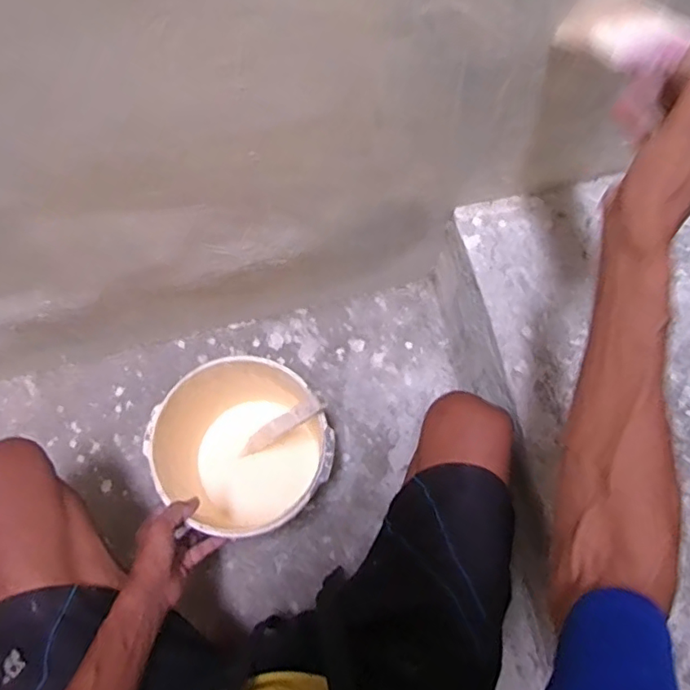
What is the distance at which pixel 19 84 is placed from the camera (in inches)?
16.17

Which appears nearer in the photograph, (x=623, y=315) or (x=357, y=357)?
(x=623, y=315)

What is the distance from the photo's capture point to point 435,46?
18.00 inches

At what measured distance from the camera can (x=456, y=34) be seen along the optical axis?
17.78 inches

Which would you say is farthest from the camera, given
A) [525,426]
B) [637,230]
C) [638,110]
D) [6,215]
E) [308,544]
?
[308,544]

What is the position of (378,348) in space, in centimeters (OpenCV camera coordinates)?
(5.2, 0.6, 91.8)

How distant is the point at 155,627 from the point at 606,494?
0.44 meters

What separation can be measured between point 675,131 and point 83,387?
0.84m

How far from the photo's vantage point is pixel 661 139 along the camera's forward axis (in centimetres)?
37.3

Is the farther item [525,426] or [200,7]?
[525,426]

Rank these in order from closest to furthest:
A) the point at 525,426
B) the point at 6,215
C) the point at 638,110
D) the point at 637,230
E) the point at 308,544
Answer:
the point at 637,230, the point at 638,110, the point at 6,215, the point at 525,426, the point at 308,544

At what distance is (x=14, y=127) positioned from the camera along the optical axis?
445mm

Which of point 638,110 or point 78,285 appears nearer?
point 638,110

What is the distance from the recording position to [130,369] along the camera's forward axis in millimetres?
913

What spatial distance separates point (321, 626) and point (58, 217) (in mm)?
469

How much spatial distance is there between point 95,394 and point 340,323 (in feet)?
1.31

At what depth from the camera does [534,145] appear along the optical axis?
619 mm

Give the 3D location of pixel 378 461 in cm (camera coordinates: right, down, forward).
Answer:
(5.1, 17.4, 87.3)

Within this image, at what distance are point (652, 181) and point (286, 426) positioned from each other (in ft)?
1.65

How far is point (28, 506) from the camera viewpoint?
1.955ft

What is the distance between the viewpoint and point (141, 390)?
90.5 centimetres

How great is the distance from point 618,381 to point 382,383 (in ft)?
1.76

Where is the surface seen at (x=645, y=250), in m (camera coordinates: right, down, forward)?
(0.193, -0.061, 0.374)
